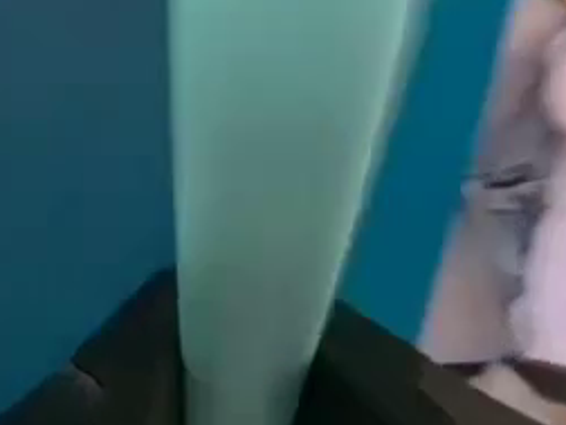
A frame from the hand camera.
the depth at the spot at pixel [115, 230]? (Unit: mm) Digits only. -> 226
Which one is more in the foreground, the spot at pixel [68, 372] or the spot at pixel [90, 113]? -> spot at pixel [68, 372]
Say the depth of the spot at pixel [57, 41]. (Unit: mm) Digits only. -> 196
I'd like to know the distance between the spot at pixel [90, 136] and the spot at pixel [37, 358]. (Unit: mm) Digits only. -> 69
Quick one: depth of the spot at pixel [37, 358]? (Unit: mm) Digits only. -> 214
